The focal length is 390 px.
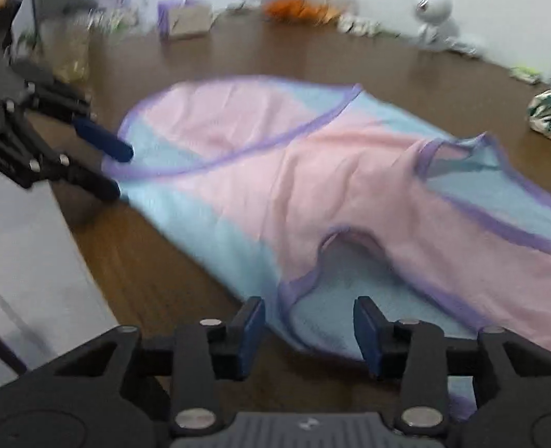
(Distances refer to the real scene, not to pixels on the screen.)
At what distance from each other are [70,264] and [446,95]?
1.257m

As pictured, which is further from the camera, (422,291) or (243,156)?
(243,156)

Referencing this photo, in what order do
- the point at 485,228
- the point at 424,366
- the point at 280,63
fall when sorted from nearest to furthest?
the point at 424,366 < the point at 485,228 < the point at 280,63

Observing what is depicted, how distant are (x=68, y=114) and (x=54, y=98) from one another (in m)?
0.021

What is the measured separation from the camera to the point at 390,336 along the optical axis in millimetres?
94

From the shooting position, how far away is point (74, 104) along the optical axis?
12.04 inches

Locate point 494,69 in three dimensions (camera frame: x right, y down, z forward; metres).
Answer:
(0.416, -0.297, 0.614)

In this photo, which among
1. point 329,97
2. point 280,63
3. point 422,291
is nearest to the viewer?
point 422,291

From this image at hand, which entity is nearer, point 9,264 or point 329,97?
point 329,97

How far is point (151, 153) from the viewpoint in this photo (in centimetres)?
34.1

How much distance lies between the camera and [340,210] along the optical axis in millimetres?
264

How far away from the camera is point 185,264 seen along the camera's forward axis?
232 millimetres

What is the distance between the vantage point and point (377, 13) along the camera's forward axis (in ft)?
2.778

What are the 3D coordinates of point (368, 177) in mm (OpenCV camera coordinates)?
(72, -36, 292)

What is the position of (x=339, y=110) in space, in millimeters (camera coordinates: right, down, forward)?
(66, -119, 392)

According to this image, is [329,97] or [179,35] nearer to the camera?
[329,97]

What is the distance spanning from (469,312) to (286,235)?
0.122 m

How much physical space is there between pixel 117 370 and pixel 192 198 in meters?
0.221

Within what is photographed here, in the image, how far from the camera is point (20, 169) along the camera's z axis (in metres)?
0.230

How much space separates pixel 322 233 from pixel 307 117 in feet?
0.571

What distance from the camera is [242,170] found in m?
0.308

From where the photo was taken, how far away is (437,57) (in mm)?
639

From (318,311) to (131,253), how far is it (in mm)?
125
